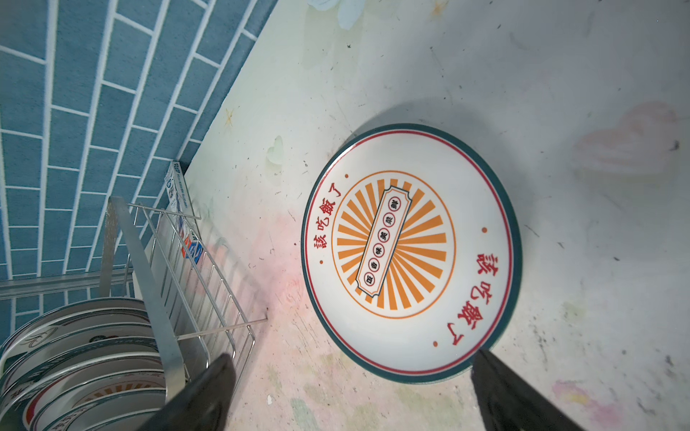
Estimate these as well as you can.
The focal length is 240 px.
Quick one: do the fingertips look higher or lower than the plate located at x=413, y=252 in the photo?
Lower.
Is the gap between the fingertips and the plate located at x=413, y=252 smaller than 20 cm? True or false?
True.
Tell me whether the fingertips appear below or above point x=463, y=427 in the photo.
Above.
